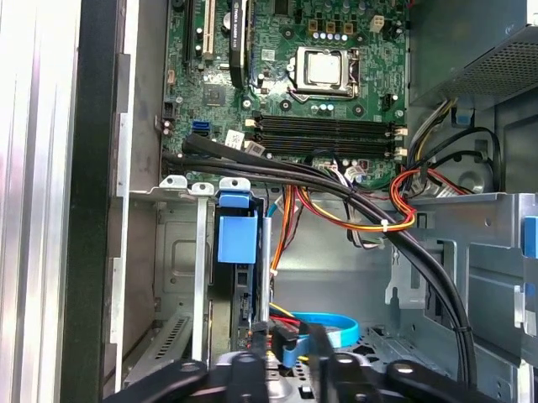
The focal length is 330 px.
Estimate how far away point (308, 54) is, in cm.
33.4
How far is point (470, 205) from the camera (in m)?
0.240
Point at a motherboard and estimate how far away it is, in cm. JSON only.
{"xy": [294, 80], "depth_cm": 33.3}
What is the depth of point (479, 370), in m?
0.223
